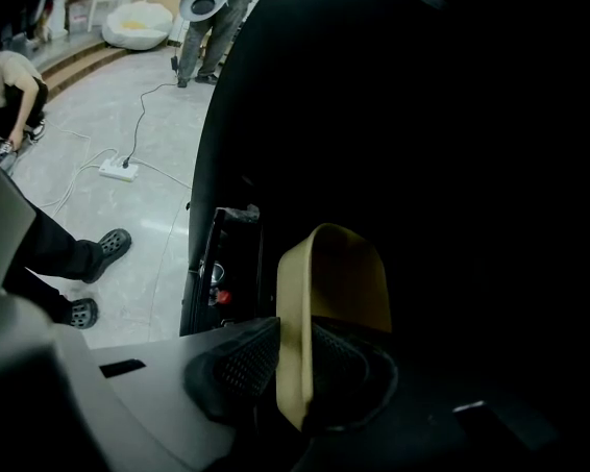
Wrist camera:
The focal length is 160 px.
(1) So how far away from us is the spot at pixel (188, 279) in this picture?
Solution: Approx. 60.0 cm
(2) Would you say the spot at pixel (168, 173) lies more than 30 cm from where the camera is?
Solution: Yes
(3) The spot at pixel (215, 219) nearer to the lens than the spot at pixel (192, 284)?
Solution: Yes
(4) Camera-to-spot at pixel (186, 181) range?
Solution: Approx. 76.8 cm
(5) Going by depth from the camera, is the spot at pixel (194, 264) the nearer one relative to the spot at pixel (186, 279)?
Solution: Yes
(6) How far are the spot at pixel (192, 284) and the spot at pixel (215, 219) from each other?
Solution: Approx. 55.4 cm
